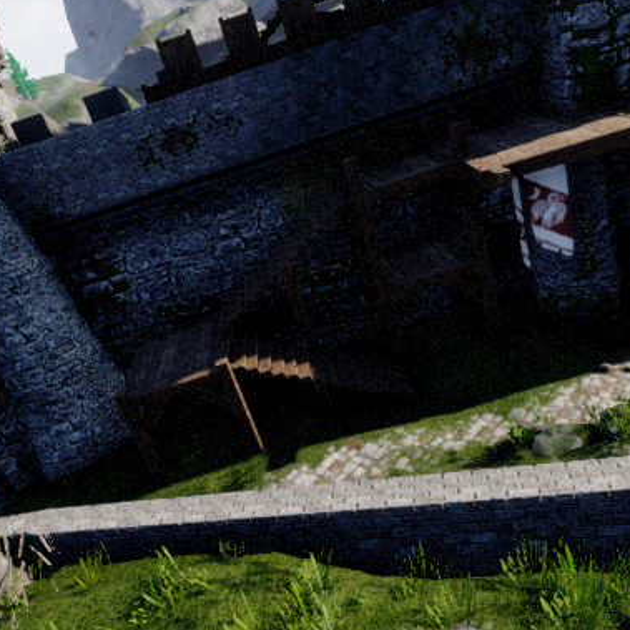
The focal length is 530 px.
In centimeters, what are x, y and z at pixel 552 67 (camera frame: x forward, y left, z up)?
(1605, -709, 750)

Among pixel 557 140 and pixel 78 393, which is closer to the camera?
pixel 557 140

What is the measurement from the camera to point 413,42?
1605cm

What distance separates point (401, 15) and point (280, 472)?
14.4 metres

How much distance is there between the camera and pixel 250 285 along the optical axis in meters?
17.0

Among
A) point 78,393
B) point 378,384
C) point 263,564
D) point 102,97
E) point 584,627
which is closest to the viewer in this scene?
point 584,627

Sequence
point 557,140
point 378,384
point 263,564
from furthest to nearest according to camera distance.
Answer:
point 378,384
point 557,140
point 263,564

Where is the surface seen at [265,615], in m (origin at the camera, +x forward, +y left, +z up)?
(6.28, 0.60, -3.42)

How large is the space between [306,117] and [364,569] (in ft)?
43.8

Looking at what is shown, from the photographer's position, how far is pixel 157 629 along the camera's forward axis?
642 centimetres

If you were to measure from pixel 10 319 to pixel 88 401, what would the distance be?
3.61 m

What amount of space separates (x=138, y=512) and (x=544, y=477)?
19.1 feet

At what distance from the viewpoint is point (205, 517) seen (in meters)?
7.81

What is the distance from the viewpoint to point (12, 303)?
15896 mm

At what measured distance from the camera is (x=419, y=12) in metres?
15.7

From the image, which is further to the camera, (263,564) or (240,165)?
(240,165)

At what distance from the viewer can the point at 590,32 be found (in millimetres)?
14552

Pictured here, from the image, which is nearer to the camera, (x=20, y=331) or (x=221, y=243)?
(x=20, y=331)

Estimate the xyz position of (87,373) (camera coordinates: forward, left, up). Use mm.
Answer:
(17376, 7619, -1883)

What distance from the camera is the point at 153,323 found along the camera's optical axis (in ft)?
63.8

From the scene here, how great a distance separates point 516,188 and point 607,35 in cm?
546

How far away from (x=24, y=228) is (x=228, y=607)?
14552 mm

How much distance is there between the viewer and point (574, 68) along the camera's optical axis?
1508 cm
